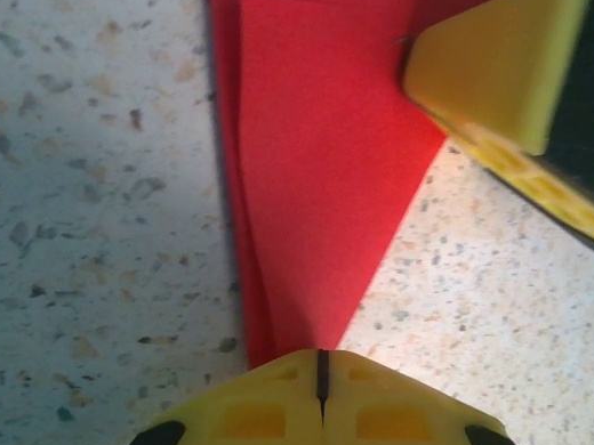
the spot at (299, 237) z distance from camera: 9.8 centimeters.
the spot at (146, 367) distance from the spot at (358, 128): 6.7 centimeters.
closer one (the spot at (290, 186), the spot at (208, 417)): The spot at (208, 417).
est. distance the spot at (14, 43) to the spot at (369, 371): 7.8 centimeters.
